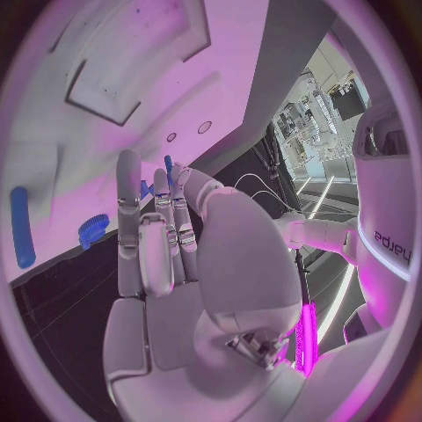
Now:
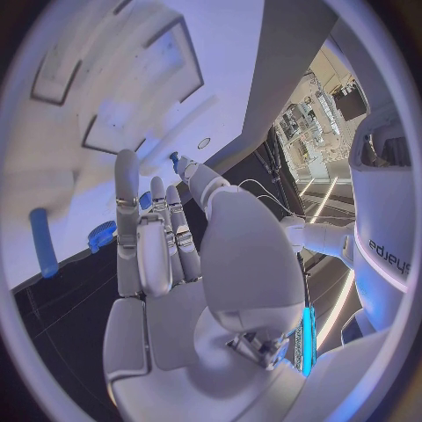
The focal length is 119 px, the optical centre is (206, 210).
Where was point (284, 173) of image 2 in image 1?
[281, 171]
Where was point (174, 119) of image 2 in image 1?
[174, 91]
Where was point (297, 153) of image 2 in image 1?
[294, 152]
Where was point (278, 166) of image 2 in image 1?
[276, 163]
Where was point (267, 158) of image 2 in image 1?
[266, 155]
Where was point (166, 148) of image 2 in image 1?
[164, 126]
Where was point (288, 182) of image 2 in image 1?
[286, 180]
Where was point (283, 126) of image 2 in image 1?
[280, 125]
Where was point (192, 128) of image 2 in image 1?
[192, 107]
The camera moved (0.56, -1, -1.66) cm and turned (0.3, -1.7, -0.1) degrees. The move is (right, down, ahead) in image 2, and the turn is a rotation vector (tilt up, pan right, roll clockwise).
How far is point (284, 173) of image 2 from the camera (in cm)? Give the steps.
Same point in image 1: (281, 171)
Lens distortion: too large to triangulate
Depth ≈ 126.4 cm
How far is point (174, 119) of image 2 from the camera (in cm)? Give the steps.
Same point in image 1: (174, 91)
Lens distortion: too large to triangulate
Depth ≈ 9.1 cm
